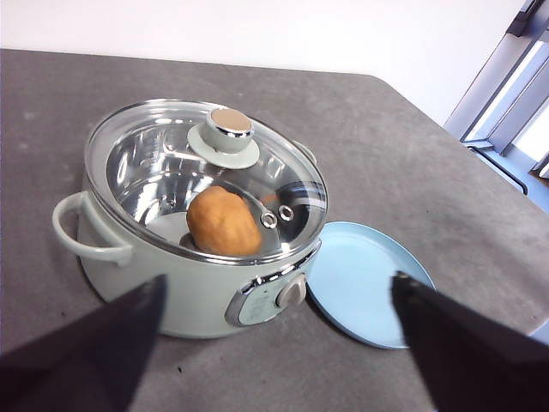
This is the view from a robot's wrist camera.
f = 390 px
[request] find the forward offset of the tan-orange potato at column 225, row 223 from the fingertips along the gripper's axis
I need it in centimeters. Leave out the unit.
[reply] 24.1
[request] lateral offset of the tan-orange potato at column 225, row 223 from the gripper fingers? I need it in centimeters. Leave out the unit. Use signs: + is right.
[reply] -5.5
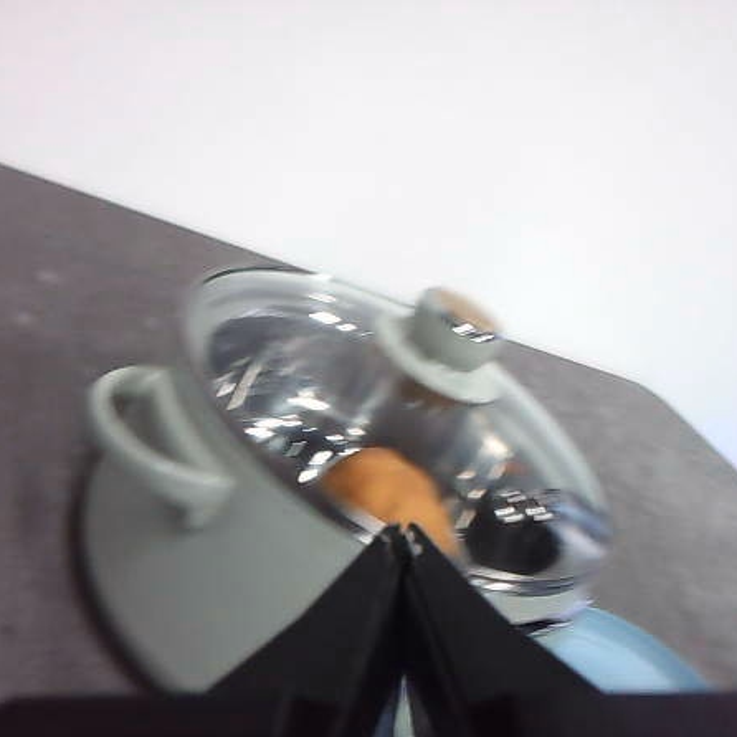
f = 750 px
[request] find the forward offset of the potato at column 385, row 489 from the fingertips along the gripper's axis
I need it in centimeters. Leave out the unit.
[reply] 21.1
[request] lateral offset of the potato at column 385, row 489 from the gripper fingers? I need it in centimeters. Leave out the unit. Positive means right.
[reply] -0.7
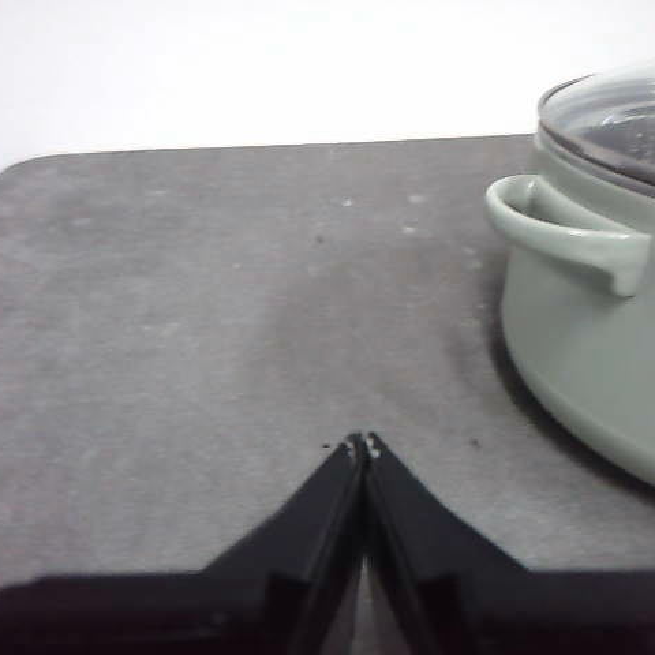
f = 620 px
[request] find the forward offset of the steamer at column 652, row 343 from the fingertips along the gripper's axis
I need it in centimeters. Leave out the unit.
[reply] 9.5
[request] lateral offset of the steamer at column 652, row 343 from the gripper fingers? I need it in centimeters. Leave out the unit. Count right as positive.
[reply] 10.6
